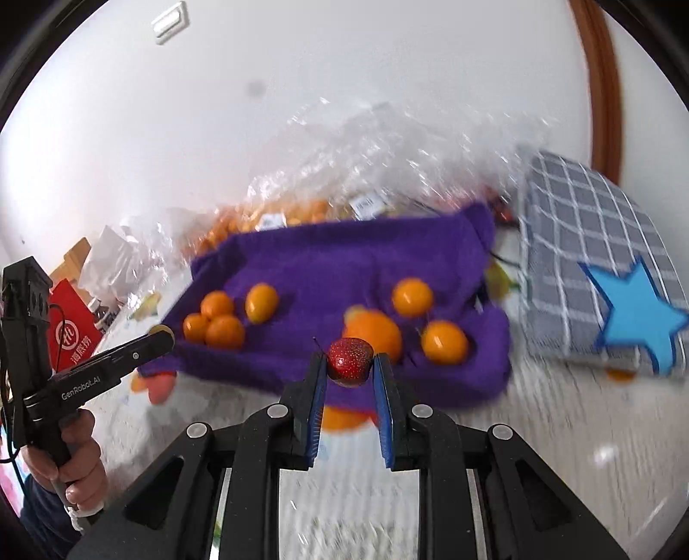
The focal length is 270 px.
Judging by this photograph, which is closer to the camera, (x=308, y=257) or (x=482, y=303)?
(x=482, y=303)

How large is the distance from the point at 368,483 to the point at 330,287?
0.639 ft

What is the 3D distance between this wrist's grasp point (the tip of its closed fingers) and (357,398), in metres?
0.054

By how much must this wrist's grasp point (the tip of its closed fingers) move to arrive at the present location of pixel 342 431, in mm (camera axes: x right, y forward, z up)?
(-6, 39, -60)

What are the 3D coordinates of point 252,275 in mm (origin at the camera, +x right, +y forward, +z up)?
(-128, 336, 23)

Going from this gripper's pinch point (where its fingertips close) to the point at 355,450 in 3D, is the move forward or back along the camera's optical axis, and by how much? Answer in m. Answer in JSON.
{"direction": "forward", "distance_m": 0.026}

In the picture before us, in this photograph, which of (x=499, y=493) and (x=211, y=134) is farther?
(x=211, y=134)

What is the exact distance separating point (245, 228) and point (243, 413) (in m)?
0.332

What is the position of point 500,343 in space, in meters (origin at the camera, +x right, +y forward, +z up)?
(0.099, 0.152, -0.033)

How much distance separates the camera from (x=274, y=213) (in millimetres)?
404

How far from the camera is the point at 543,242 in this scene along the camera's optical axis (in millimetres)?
213

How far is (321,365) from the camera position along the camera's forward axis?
10.5 centimetres

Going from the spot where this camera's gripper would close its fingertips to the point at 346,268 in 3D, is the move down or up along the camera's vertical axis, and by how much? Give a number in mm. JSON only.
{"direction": "up", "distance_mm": 64}

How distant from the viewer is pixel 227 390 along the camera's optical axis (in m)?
0.211

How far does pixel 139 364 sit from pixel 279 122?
43.8 cm

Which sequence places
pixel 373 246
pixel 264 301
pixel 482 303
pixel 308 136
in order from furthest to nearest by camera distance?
pixel 308 136, pixel 373 246, pixel 264 301, pixel 482 303

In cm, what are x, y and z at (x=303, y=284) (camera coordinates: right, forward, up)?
(-5.1, 29.8, 1.0)

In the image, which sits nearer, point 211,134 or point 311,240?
point 311,240

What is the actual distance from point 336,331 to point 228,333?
0.328 feet

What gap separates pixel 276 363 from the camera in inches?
7.04

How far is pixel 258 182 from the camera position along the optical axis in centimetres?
42.1

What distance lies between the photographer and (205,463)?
0.054 metres

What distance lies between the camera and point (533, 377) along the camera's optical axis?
15.8 centimetres

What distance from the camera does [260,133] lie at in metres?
0.410

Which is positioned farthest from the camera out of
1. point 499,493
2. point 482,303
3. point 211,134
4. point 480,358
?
point 211,134

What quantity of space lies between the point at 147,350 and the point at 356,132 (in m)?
0.402

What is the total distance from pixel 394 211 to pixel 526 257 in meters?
0.176
